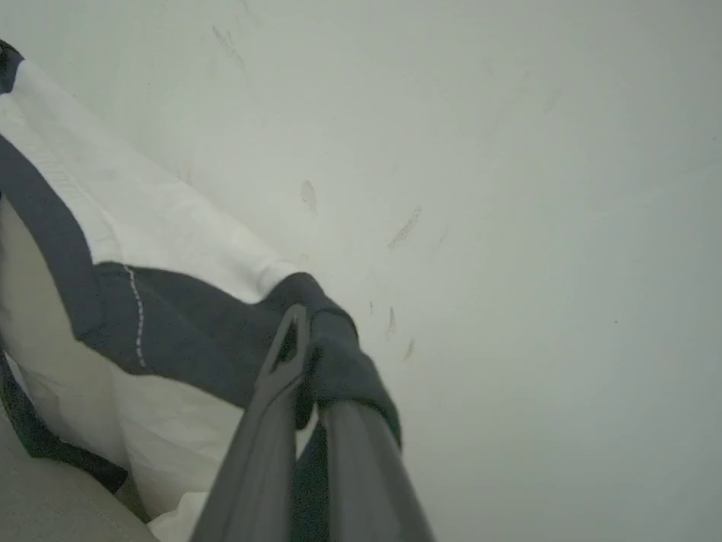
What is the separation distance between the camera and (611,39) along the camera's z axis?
7.35 inches

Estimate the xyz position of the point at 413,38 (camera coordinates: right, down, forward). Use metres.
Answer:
(0.025, -0.112, 0.182)

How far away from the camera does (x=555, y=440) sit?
214 mm

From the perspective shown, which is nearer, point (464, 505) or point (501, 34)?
point (501, 34)

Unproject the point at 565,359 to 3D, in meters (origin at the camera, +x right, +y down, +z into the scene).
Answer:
(0.102, 0.044, 0.200)

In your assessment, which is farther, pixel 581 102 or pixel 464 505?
pixel 464 505

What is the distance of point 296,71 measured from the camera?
0.659 feet

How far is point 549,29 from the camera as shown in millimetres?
181

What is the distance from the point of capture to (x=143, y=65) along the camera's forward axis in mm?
228

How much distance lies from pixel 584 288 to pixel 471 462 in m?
0.12

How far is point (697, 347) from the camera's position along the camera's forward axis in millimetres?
182

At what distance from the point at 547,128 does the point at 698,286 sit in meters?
0.09

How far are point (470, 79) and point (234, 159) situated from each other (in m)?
0.14

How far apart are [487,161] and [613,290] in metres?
0.08

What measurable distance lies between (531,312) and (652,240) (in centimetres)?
5.9

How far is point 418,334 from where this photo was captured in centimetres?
22.1

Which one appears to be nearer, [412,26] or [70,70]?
[412,26]

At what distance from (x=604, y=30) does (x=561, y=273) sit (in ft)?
0.39

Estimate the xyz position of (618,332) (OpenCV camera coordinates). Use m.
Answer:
(0.120, 0.029, 0.190)

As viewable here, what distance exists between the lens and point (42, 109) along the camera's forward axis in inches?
6.35

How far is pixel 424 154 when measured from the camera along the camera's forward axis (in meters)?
0.19
